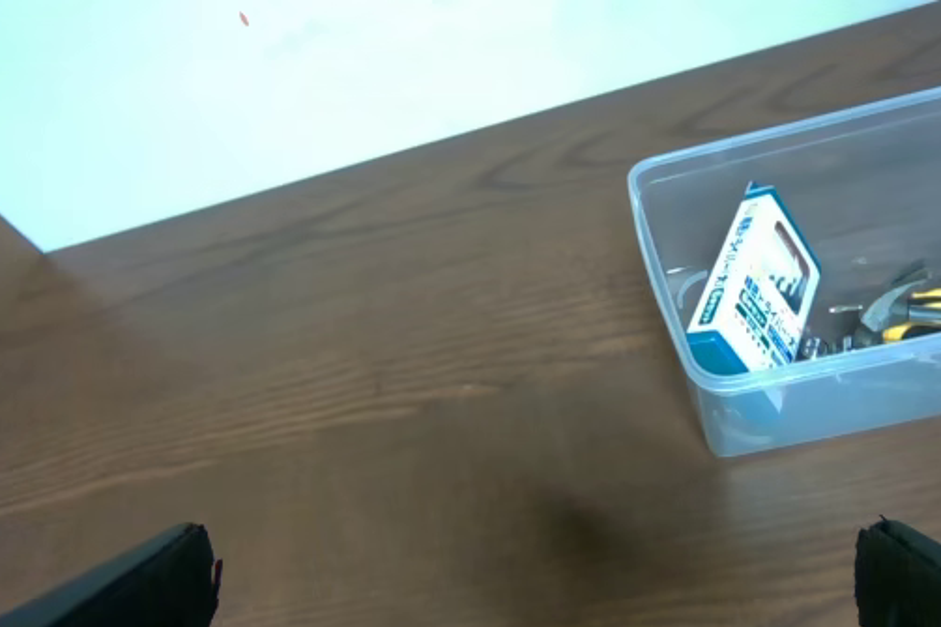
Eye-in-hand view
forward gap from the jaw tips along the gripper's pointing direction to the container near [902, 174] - 358 millimeters
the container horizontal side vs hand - right
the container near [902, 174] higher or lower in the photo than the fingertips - higher
